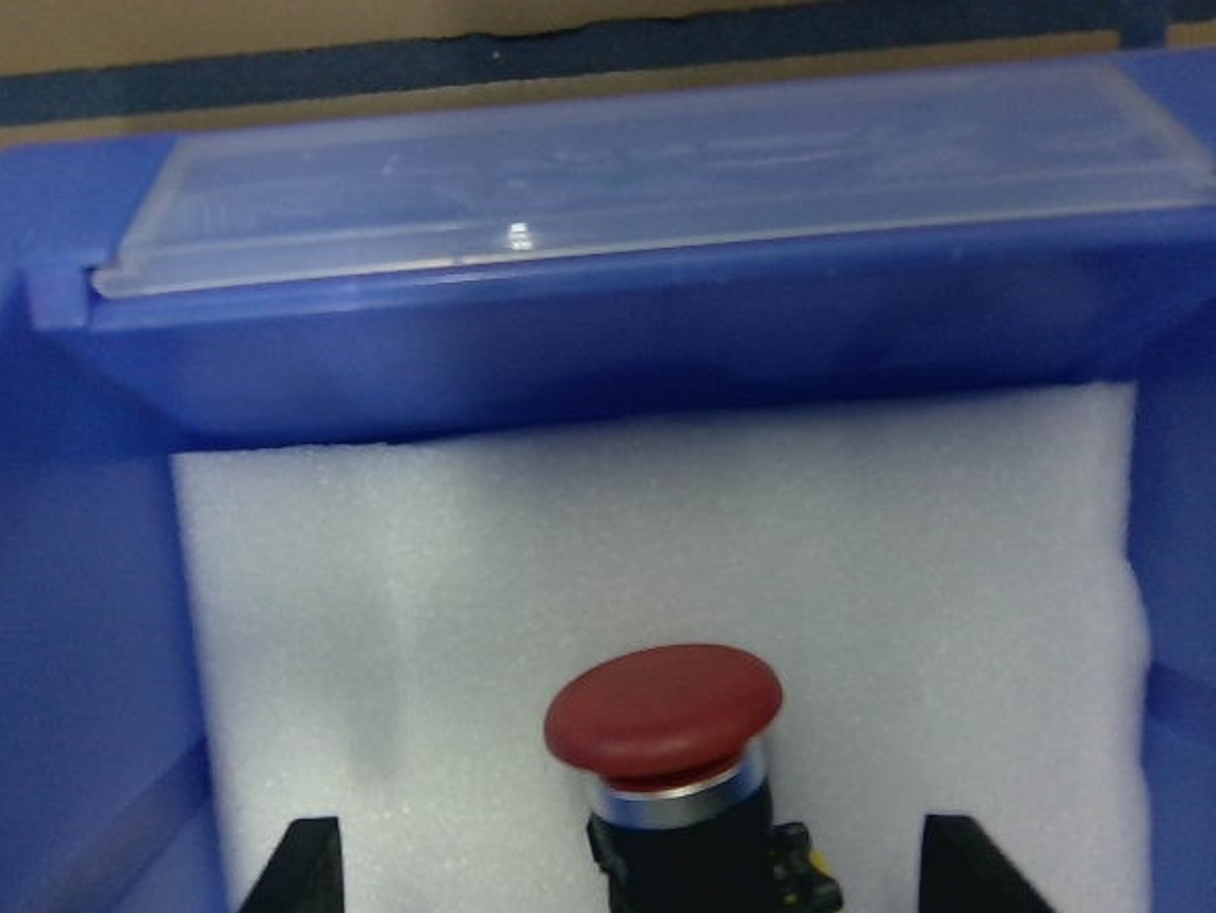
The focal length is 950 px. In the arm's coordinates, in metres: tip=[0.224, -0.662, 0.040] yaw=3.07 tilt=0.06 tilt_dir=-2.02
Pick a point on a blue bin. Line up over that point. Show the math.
Blue bin: pixel (144, 297)
Where the gripper would land: (640, 835)
Gap right in the image ≈ -0.069 m
Gap up in the image ≈ 0.087 m
Image right, in the arm's axes = (cos(yaw), sin(yaw)) = (cos(3.07), sin(3.07)) = (-0.997, 0.072)
Image up, in the arm's axes = (-sin(yaw), cos(yaw)) = (-0.072, -0.997)
Move = gap right × image right + gap up × image up = -0.069 × (-0.997, 0.072) + 0.087 × (-0.072, -0.997) = (0.063, -0.092) m
Target = tip + move = (0.224, -0.662) + (0.063, -0.092) = (0.287, -0.754) m
Length of the move = √(0.063² + (-0.092)²) = 0.112 m
Lined up before the move (within 0.02 m)? 0.112 ≥ 0.02, so no
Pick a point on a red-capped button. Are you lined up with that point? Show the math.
Red-capped button: pixel (654, 717)
Where the gripper would land: (640, 835)
Gap right in the image ≈ 0.000 m
Gap up in the image ≈ 0.025 m
Image right, in the arm's axes = (cos(yaw), sin(yaw)) = (cos(3.07), sin(3.07)) = (-0.997, 0.072)
Image up, in the arm's axes = (-sin(yaw), cos(yaw)) = (-0.072, -0.997)
Move = gap right × image right + gap up × image up = 0.000 × (-0.997, 0.072) + 0.025 × (-0.072, -0.997) = (-0.002, -0.025) m
Target = tip + move = (0.224, -0.662) + (-0.002, -0.025) = (0.222, -0.687) m
Length of the move = √((-0.002)² + (-0.025)²) = 0.025 m
Lined up (within 0.02 m)? 0.025 ≥ 0.02, so no
